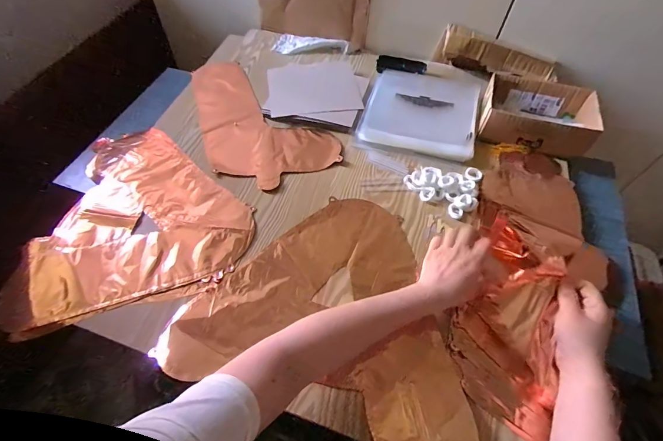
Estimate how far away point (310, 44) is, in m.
0.84
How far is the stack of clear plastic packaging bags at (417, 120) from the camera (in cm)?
69.8
